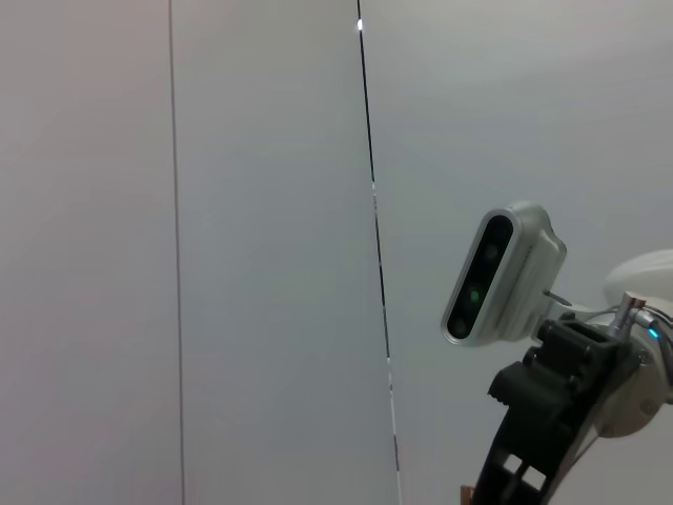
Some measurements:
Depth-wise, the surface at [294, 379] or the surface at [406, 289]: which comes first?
the surface at [294, 379]
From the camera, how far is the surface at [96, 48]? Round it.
48 cm
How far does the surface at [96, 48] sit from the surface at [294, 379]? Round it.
35 cm
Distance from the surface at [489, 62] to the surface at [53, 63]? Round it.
56 cm
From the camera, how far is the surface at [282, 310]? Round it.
65 cm
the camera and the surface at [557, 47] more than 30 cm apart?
yes
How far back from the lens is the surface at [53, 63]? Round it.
44 cm
